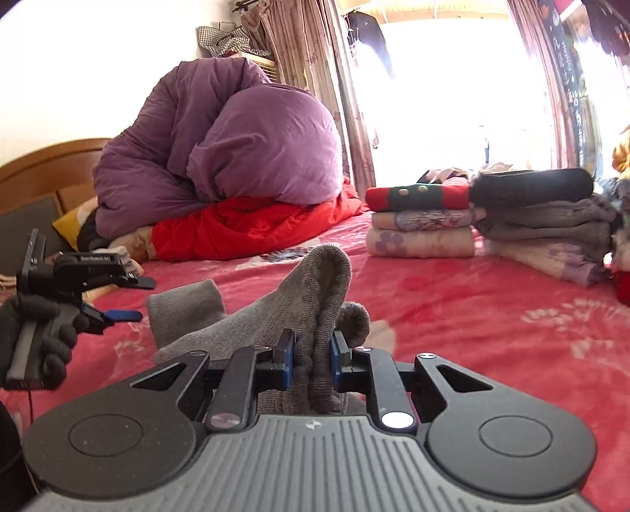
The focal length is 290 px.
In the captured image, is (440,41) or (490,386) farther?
(440,41)

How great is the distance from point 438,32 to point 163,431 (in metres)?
3.701

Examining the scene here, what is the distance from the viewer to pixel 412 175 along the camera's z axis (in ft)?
10.210

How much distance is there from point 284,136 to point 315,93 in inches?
64.51

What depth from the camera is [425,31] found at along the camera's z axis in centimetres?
229.2

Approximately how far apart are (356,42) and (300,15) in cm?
66.6

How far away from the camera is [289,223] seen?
28.39 inches

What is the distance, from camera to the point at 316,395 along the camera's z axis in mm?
136

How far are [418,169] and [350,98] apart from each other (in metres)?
1.506

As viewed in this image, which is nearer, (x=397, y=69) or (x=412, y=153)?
(x=397, y=69)

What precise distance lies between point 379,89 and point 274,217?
7.929 ft

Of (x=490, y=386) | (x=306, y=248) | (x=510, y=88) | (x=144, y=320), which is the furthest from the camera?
(x=510, y=88)

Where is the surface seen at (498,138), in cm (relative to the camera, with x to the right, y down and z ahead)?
(205.8, -140.4, 252.4)

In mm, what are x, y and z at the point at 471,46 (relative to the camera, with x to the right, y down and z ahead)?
(1738, -2384, 2153)

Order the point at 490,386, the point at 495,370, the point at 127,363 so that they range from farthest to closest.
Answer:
the point at 127,363
the point at 495,370
the point at 490,386

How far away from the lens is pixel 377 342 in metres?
0.298

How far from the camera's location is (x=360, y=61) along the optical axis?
2.190m

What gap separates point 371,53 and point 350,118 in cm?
99.0

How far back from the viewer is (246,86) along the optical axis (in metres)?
0.700

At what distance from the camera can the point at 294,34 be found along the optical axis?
1.821 meters

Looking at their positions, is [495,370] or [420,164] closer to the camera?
[495,370]

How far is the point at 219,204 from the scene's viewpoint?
738mm

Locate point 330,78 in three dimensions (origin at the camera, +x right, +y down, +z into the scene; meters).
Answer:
(0.140, -1.391, 1.852)
